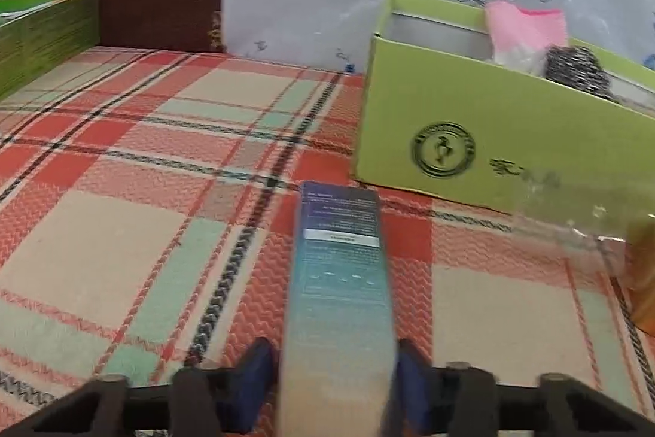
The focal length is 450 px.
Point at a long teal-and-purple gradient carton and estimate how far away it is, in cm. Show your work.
Pixel: (338, 307)
Edges: (283, 326), (395, 328)
Size in the image = sqrt((395 - 283)^2 + (328 - 326)^2) = 112 px
Actual size: about 3.7 cm
Depth = focal length * actual size / size in the image = 450 * 3.7 / 112 = 14.9 cm
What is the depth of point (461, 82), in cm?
20.6
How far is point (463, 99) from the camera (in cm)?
21.2
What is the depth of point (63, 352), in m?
0.147
